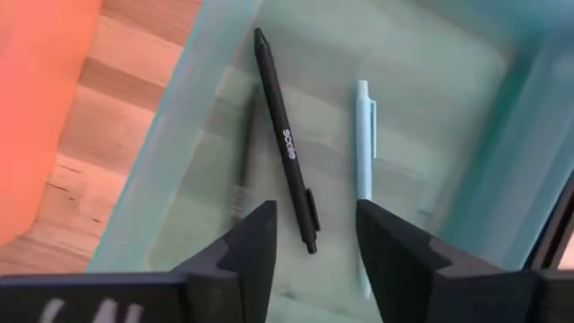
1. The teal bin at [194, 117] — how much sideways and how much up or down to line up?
left by 73 mm, then up by 18 mm
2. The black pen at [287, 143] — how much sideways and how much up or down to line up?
left by 14 mm, then up by 3 mm
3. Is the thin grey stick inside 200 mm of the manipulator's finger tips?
yes
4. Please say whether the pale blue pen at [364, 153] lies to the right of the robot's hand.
yes
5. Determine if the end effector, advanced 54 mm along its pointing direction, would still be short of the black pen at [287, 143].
yes
